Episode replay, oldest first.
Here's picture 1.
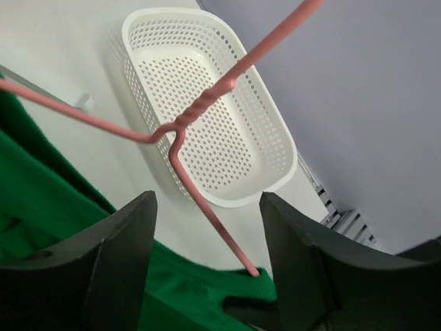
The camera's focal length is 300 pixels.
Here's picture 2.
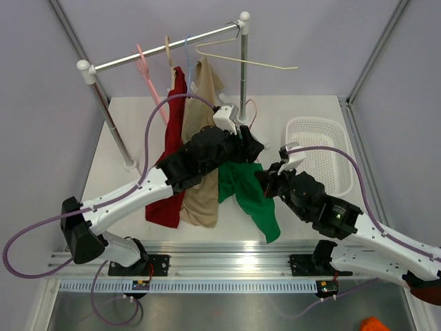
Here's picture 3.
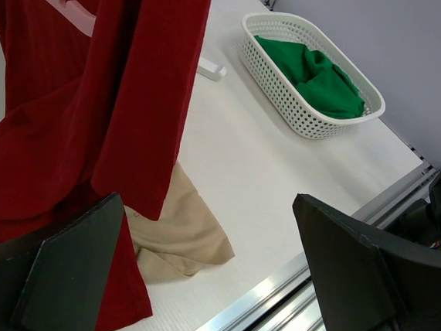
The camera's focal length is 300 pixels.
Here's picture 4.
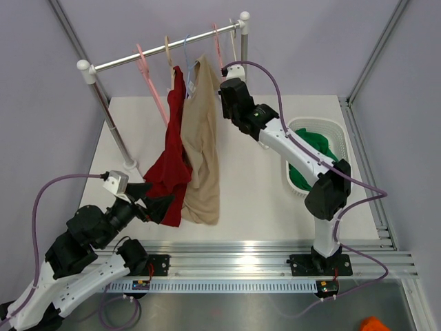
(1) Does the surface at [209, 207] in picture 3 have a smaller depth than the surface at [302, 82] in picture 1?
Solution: Yes.
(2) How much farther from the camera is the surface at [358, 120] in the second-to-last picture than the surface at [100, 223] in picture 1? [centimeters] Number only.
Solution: 48.7
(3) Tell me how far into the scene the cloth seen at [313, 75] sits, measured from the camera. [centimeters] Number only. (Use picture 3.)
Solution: 66.1
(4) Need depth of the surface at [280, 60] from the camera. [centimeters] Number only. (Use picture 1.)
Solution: 70.0
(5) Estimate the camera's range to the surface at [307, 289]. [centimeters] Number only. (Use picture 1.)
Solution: 8.3
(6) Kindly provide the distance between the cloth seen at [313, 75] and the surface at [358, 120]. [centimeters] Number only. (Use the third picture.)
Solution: 14.8
